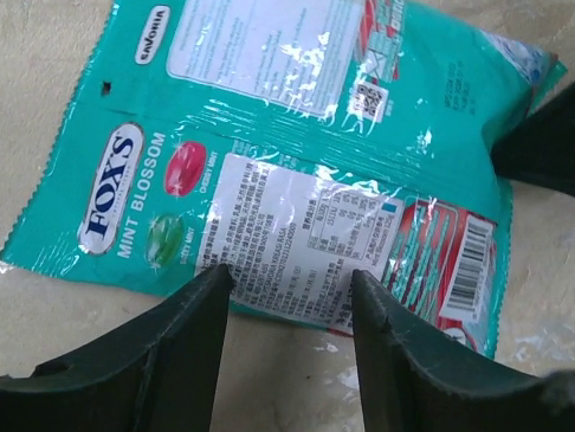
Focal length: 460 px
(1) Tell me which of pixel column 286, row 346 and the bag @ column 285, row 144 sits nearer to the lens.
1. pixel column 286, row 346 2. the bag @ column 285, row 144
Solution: 2
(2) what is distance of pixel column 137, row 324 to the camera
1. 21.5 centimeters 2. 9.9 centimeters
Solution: 2
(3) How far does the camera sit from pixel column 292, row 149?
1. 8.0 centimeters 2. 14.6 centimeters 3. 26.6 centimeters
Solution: 2
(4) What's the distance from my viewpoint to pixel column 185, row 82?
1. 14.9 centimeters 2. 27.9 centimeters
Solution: 1
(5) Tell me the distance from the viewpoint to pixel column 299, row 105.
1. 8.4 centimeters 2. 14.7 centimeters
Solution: 2
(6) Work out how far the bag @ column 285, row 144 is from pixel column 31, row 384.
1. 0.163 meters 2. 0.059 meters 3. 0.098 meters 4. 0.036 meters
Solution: 3
